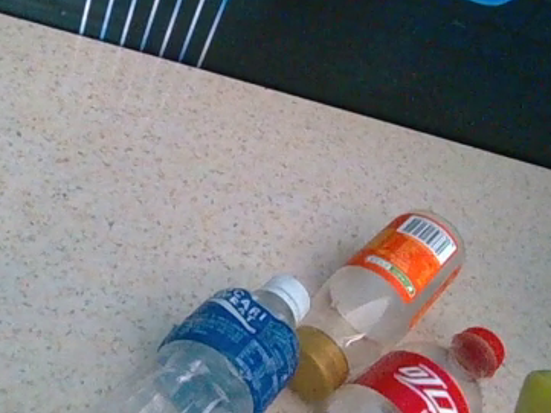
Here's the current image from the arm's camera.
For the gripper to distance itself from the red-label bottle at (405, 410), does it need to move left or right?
left
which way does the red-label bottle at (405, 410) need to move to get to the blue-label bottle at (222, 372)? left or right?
left
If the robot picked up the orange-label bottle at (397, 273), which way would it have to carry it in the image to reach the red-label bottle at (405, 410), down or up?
down
